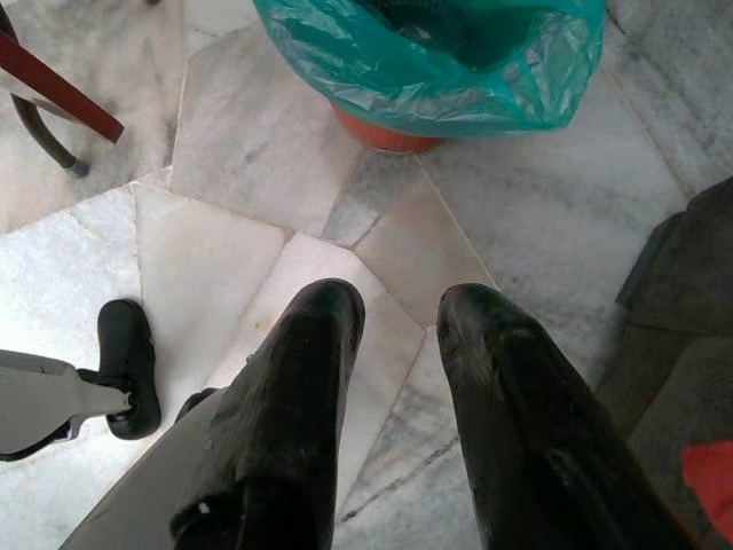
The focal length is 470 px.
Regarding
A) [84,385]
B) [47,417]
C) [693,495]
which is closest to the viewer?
[693,495]

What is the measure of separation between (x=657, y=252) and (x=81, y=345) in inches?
30.84

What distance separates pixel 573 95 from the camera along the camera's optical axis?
34.4cm

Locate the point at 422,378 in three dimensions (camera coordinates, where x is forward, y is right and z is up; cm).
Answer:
(63.2, 7.4, -15.1)

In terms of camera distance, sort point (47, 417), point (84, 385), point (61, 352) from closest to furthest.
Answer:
point (47, 417), point (84, 385), point (61, 352)

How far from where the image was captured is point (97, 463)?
0.622m

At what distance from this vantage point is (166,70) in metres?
0.640

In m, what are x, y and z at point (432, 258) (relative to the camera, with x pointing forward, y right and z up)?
(0.638, 0.089, 0.014)

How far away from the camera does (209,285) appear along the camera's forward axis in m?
0.636

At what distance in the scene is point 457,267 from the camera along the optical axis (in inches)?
25.07

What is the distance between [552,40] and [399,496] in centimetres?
56.7

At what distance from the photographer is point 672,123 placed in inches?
25.14

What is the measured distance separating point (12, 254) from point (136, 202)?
18.9cm

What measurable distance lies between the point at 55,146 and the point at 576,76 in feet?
2.059

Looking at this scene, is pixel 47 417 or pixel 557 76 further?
pixel 47 417

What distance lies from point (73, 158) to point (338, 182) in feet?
1.211

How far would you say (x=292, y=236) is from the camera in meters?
0.638

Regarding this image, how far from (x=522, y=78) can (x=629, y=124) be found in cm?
39.7

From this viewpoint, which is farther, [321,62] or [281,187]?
[281,187]

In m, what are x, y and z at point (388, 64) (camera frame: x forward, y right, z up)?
(0.348, 0.016, 0.155)

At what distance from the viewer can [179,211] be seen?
0.638 meters

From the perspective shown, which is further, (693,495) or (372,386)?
(372,386)

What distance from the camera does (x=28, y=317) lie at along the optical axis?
2.085ft
